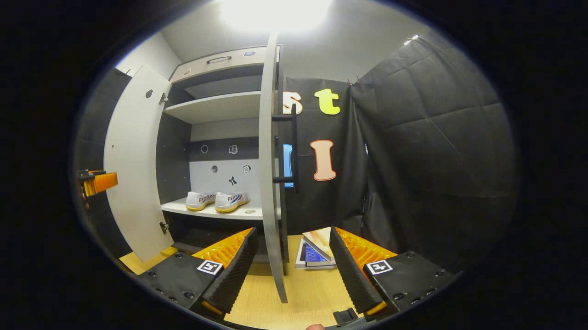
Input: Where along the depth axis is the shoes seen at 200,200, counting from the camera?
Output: ~0.445 m
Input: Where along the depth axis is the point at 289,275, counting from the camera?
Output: ~0.565 m
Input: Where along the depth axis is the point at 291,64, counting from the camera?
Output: ~0.956 m
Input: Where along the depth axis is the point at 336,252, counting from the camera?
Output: ~0.117 m
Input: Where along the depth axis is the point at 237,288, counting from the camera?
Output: ~0.076 m
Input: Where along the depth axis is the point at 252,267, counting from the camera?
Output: ~0.597 m
